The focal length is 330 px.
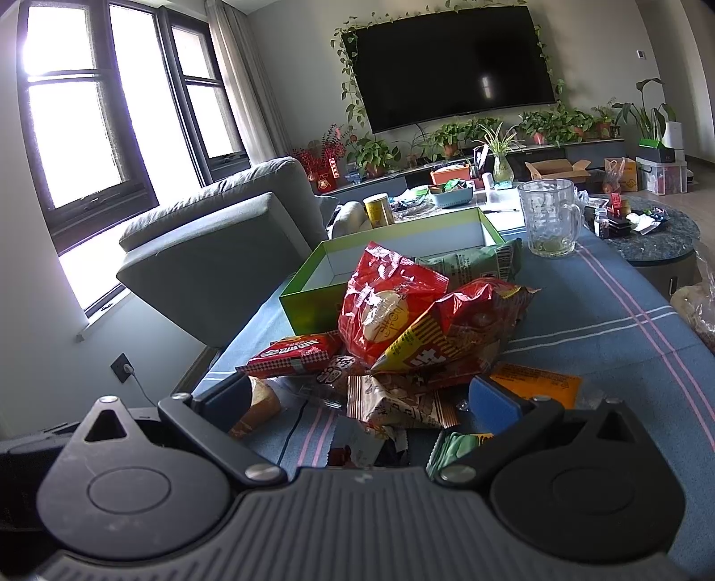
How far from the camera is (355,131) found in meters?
2.430

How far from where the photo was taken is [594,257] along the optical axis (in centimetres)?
37.2

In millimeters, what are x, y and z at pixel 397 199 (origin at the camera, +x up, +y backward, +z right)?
(403, -1325, 152)

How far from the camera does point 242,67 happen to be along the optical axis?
1963mm

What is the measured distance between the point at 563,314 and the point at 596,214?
710 millimetres

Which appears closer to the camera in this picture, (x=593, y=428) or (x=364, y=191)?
(x=593, y=428)

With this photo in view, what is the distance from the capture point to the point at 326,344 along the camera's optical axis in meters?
0.329

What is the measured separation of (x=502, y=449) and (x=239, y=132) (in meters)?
2.604

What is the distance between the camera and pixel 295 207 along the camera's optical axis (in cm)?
76.2

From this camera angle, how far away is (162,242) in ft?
2.301

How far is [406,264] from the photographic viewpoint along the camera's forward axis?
0.302 metres

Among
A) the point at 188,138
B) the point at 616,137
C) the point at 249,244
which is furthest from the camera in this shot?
the point at 616,137

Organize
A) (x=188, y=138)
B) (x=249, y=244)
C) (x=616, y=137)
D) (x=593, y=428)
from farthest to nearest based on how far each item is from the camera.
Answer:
(x=616, y=137) > (x=188, y=138) > (x=249, y=244) > (x=593, y=428)

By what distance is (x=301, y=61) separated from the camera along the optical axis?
218.1 centimetres

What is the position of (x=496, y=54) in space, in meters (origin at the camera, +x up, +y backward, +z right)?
(1.915, -1.939, 1.066)

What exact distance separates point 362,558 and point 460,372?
23.1cm

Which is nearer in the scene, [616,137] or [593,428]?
[593,428]

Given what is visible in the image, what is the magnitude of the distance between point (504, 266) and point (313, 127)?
2597 mm

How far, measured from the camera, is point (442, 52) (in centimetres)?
200.1

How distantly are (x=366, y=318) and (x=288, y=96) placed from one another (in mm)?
2699

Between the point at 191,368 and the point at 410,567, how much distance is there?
156.8cm

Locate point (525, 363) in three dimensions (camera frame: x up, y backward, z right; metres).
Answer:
(-0.058, -0.263, 0.145)

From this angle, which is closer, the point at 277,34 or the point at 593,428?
the point at 593,428
